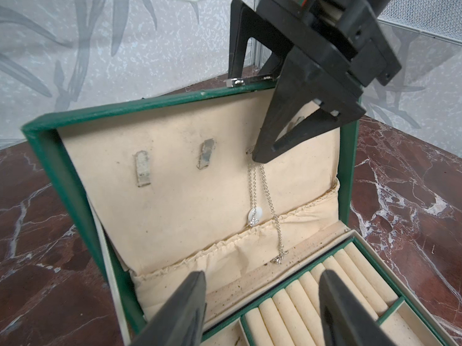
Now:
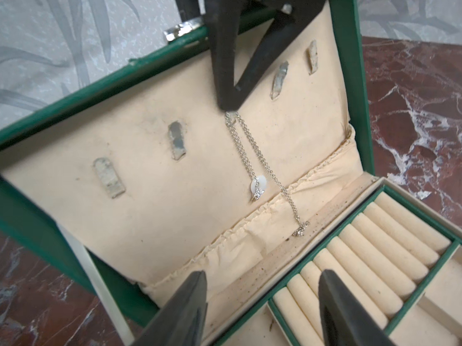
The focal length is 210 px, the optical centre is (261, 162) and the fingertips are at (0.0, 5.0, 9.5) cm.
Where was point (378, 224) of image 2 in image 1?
[344, 269]
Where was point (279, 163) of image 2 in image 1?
[276, 195]
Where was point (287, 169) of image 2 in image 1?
[281, 201]
